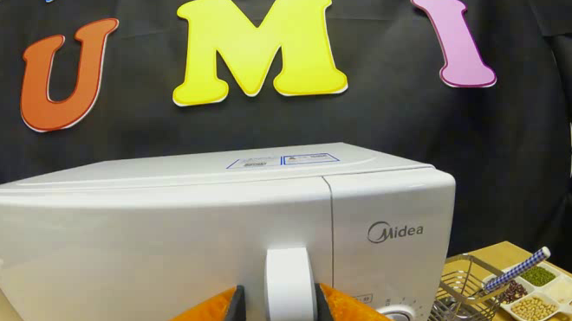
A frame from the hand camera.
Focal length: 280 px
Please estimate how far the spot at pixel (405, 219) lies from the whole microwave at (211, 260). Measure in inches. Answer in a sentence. It comes to 4.1 inches.
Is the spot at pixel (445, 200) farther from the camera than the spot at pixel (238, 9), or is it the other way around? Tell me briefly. Farther: the spot at pixel (238, 9)
